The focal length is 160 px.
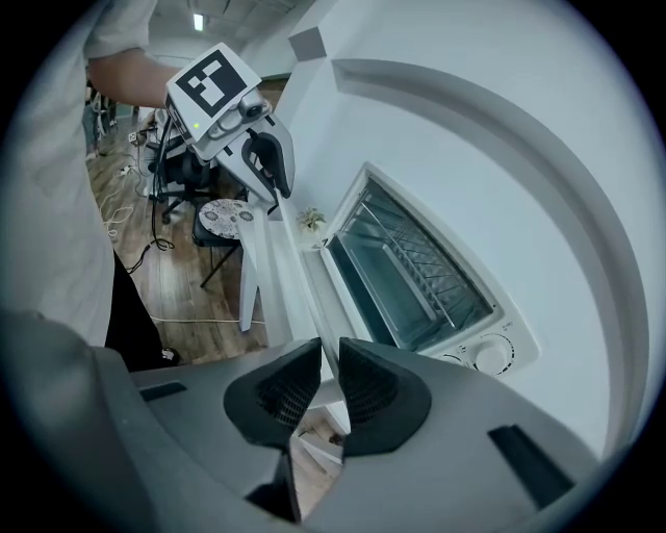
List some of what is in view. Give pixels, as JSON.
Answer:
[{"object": "handle", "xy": [323, 304]}]

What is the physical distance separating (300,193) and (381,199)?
2.972 feet

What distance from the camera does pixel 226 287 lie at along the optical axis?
3.109 ft

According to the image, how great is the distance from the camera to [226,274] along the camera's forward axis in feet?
3.29

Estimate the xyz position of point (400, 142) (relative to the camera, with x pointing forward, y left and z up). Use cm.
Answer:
(56.8, -29.9, 54.3)

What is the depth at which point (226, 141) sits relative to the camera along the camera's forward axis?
128 mm

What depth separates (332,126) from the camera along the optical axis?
0.79 meters

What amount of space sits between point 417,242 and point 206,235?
3.108ft

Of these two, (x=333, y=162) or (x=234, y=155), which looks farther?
(x=333, y=162)

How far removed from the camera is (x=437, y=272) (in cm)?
40.7

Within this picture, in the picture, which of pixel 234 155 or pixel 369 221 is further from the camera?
pixel 369 221

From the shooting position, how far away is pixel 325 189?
93.1 cm

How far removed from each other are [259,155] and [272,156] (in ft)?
0.09

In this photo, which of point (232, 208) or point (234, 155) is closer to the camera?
point (234, 155)

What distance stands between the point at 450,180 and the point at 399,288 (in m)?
0.48

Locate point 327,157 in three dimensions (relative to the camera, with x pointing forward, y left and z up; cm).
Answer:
(86.8, 3.5, 65.9)

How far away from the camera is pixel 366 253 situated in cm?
42.7

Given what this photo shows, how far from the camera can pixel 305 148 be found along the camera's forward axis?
0.92 m
